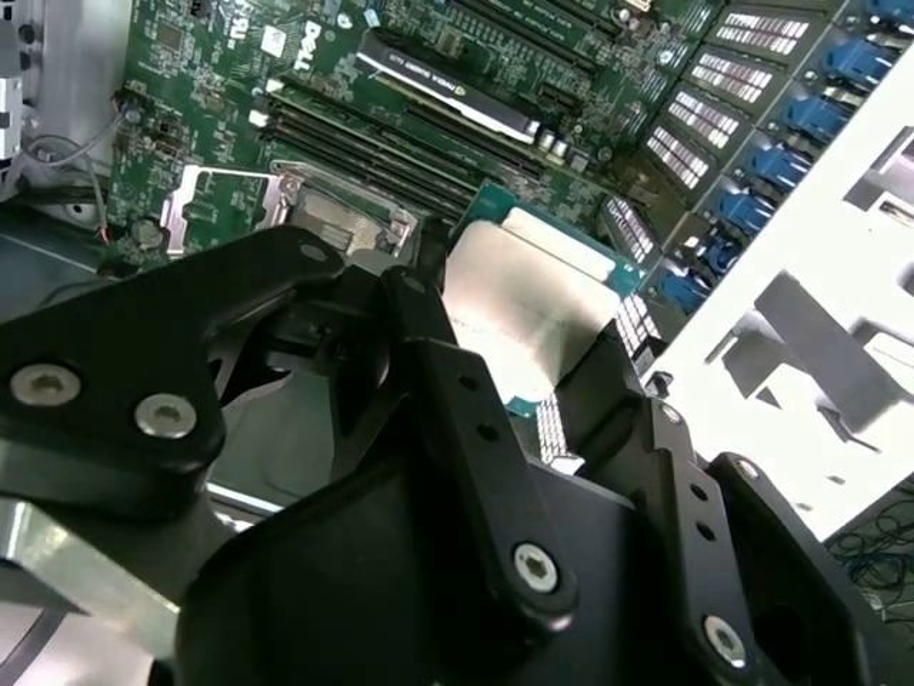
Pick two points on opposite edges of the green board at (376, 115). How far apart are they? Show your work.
Actual span ≈ 29.5 cm
Edge pixels: (143, 115), (653, 115)
Span in pixels = 653 − 143 = 510 px
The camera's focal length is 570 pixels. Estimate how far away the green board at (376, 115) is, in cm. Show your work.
Depth = focal length × actual span ÷ span in pixels = 570 × 29.5 ÷ 510 = 33.0 cm
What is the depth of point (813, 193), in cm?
19.2
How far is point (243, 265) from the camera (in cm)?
9.9
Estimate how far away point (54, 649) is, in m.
0.40
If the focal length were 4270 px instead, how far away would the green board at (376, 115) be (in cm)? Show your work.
Depth = focal length × actual span ÷ span in pixels = 4270 × 29.5 ÷ 510 = 247.0 cm
